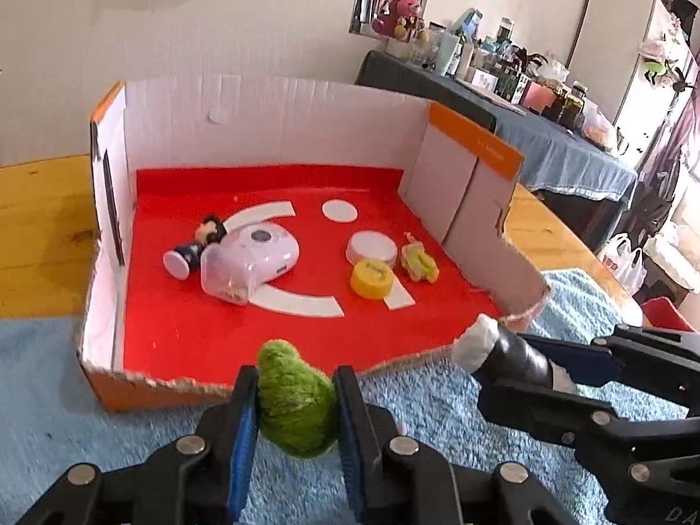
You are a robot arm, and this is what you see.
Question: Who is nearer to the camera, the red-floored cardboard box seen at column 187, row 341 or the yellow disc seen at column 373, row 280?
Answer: Pretty sure it's the red-floored cardboard box.

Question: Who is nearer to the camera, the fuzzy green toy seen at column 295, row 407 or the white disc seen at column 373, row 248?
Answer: Pretty sure it's the fuzzy green toy.

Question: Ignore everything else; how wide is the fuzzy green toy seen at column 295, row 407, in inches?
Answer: Looks like 0.9 in.

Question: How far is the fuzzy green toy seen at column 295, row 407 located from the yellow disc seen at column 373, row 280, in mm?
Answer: They're about 159 mm apart.

